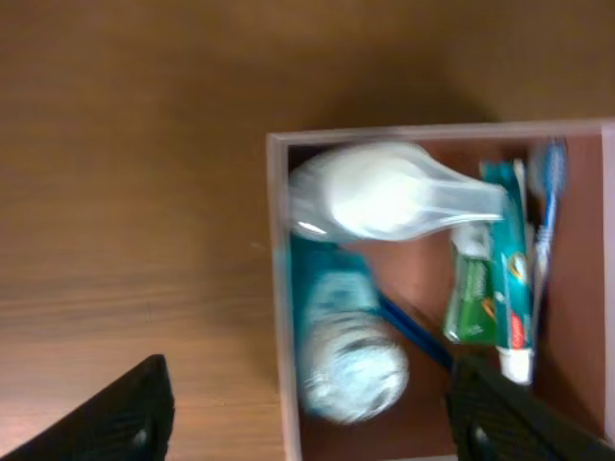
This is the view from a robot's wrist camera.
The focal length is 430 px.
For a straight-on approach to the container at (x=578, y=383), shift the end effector 7 inches right and 6 inches down.
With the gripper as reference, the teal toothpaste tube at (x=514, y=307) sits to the right.
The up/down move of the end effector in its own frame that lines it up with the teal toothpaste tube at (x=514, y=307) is 4 inches down.
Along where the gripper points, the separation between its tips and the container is 5 inches.
